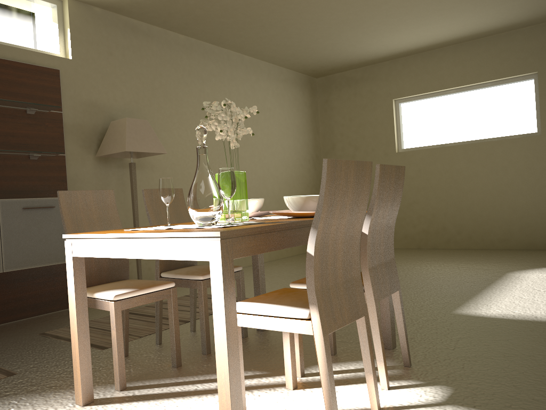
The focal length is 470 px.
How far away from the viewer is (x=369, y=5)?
17.3 feet

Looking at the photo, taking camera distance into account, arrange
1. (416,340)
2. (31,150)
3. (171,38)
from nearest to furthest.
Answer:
(416,340) → (31,150) → (171,38)

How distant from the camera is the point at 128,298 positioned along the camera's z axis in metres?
2.40

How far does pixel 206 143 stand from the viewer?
605cm

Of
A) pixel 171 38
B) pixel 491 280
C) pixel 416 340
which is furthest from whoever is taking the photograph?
pixel 171 38

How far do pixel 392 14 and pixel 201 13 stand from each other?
223cm

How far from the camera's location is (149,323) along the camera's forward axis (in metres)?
3.66

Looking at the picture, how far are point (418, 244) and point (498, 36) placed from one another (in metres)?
3.17

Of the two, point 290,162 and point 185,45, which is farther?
point 290,162

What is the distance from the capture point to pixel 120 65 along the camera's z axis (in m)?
5.07

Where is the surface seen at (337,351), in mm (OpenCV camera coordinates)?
(372, 838, 2718)

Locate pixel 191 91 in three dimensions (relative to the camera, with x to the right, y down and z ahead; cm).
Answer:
(-102, -142, 588)

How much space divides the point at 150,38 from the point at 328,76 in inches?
144

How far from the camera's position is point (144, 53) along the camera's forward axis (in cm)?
533

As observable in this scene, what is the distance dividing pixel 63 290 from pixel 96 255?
8.83ft

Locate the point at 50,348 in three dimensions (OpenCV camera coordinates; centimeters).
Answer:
(-149, 96, 316)

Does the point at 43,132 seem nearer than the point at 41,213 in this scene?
No

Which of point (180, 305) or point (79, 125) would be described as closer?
point (180, 305)

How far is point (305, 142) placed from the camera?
792cm

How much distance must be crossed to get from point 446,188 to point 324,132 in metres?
2.30

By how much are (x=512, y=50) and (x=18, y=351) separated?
6.71m

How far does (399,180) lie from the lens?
7.67ft

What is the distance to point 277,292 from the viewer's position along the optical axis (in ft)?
6.72
